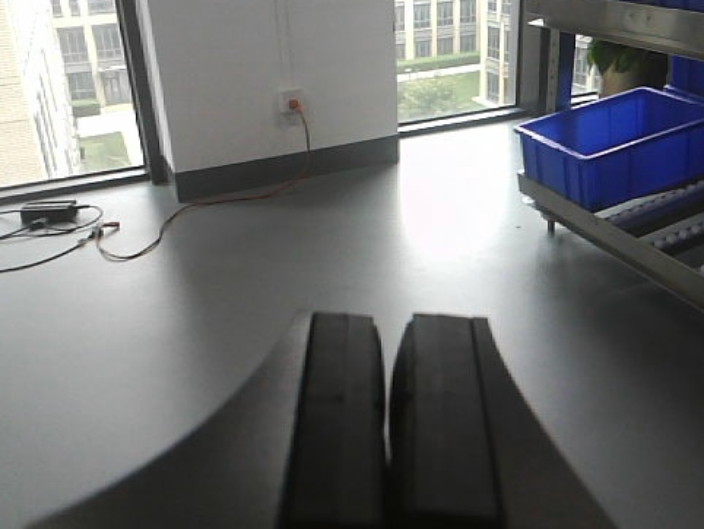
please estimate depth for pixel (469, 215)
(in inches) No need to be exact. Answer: 100 in
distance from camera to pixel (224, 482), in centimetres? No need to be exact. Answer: 8 cm
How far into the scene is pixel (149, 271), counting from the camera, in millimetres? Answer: 2332 mm
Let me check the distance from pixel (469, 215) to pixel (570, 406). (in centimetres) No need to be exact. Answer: 108 cm
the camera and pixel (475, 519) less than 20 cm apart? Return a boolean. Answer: true
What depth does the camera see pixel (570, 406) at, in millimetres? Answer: 1572 mm
